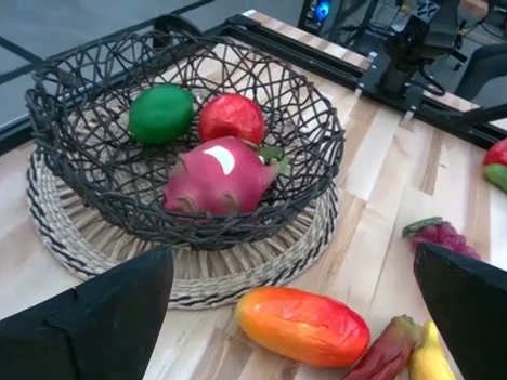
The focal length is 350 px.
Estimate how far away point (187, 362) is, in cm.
29.8
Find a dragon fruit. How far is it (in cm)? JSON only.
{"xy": [221, 178], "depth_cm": 31.7}
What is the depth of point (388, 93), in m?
0.680
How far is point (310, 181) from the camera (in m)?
0.416
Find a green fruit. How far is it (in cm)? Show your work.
Pixel: (161, 114)
Edge pixels: (130, 114), (193, 114)
Span in the image = 193 - 130 = 63 px
Real span ~ 7.5 cm
Depth = focal length * real span / span in the image = 350 * 7.5 / 63 = 41.7 cm
